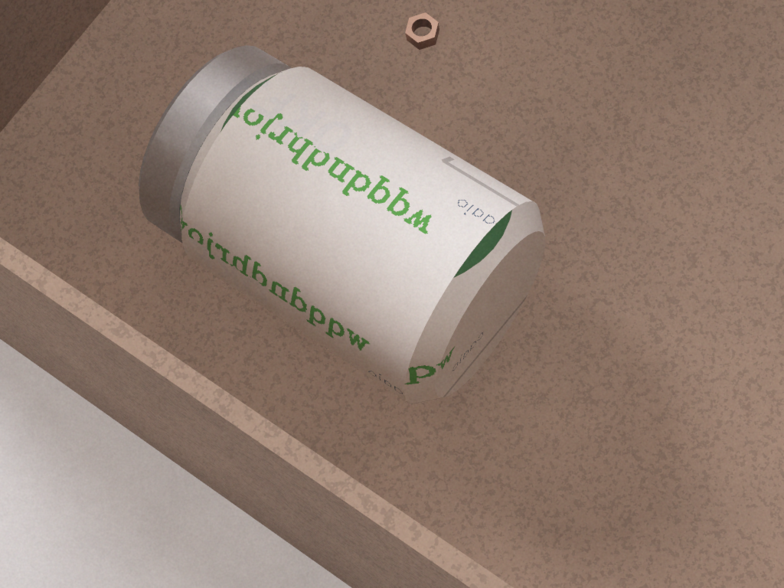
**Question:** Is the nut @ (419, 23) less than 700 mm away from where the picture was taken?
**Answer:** yes

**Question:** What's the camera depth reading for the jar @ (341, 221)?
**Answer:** 432 mm

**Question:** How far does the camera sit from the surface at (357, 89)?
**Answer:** 518 mm

